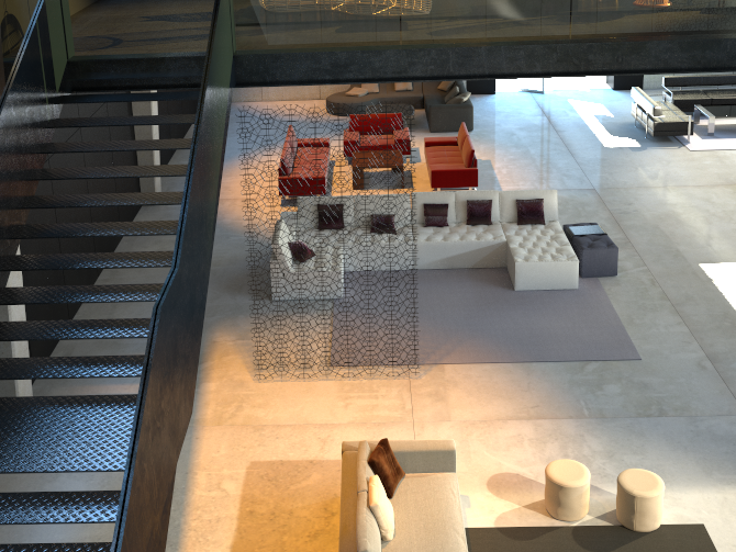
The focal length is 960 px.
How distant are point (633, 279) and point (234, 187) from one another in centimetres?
737

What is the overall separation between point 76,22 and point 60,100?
3.06 meters

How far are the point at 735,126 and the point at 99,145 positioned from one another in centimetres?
1484

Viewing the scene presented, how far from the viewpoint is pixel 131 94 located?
9.57 metres

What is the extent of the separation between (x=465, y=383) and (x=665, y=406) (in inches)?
84.2

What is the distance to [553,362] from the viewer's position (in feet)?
38.0

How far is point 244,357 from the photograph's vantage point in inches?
467

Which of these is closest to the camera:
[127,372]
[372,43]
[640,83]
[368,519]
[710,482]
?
[127,372]

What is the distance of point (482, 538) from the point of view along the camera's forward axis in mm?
8915

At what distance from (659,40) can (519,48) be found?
4.66ft

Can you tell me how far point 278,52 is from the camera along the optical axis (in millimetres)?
9736

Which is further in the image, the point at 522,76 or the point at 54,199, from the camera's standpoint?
the point at 522,76

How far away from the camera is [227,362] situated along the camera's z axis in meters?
11.8

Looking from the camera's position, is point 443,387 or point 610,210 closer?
point 443,387

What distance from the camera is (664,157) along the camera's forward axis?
716 inches

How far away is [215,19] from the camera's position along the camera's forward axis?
28.6 feet

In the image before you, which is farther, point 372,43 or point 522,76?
point 372,43

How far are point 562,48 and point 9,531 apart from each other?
278 inches

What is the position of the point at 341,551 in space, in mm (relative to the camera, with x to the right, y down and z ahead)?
(-216, 2115, 7923)

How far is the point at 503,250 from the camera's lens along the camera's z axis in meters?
13.8

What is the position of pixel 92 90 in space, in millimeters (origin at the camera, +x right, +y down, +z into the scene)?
(-2885, -1929, 9860)

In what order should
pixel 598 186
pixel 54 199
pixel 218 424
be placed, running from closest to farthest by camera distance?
pixel 54 199
pixel 218 424
pixel 598 186

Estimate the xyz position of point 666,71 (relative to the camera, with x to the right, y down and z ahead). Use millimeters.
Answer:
(3074, -2096, 9819)
